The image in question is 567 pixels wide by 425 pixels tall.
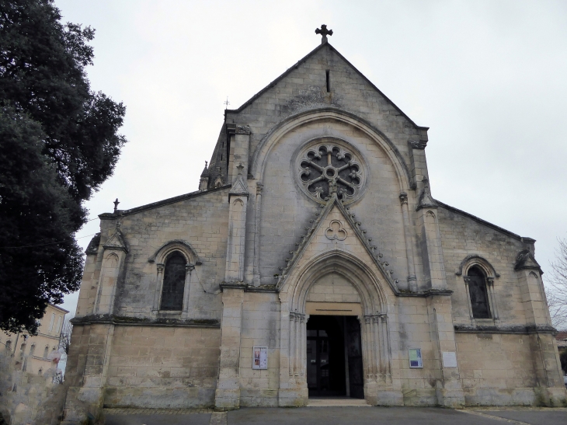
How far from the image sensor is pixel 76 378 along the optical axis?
13281 mm

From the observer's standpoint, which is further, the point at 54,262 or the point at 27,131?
the point at 54,262

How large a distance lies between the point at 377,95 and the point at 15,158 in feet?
47.4

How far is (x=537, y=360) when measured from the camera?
51.6 feet

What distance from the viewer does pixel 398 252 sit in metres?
16.5

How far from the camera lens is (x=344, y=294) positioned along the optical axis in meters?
15.9

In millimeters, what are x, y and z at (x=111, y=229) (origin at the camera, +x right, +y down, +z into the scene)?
(-6434, 639, 15305)

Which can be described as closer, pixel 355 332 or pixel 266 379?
pixel 266 379

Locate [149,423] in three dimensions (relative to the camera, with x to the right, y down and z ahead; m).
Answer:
(-3.58, 5.65, 10.94)

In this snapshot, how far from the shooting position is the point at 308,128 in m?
18.0

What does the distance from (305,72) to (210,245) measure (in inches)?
353

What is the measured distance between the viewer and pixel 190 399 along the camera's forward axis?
13758mm

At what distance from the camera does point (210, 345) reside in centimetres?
1451

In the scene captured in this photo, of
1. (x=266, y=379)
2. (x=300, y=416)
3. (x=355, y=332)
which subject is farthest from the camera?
(x=355, y=332)

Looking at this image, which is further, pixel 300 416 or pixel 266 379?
pixel 266 379

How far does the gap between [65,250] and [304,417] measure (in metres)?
11.2

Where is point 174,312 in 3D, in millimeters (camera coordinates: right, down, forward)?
(-3941, 3619, 14781)

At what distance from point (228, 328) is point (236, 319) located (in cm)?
37

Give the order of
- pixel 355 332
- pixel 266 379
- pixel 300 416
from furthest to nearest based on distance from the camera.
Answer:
pixel 355 332
pixel 266 379
pixel 300 416

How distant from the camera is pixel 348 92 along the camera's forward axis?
18.6 meters

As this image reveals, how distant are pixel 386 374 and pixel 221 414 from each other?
5.94m

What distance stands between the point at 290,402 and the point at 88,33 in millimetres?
17394

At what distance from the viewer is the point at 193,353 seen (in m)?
14.4
